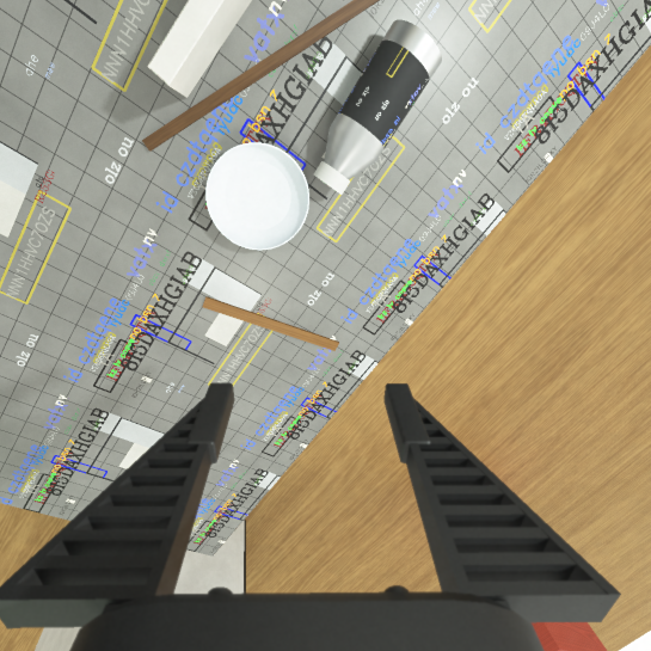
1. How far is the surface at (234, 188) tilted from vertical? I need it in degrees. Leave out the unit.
90
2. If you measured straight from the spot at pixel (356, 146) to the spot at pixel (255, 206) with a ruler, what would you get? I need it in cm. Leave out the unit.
10
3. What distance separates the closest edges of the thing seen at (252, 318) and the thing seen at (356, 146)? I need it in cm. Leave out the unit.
15
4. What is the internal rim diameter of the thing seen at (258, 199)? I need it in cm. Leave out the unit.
9
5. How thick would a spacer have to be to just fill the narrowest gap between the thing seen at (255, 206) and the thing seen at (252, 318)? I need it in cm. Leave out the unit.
7
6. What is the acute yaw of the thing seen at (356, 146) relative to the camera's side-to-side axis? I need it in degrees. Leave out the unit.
55
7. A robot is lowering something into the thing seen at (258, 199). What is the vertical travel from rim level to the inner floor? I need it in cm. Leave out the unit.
2
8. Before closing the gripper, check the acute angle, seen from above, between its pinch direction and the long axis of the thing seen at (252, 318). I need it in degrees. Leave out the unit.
24
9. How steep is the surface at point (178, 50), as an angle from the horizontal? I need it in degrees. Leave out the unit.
0
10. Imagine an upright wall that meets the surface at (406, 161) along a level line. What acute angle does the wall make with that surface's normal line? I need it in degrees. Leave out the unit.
0
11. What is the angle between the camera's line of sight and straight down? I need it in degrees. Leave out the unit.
29
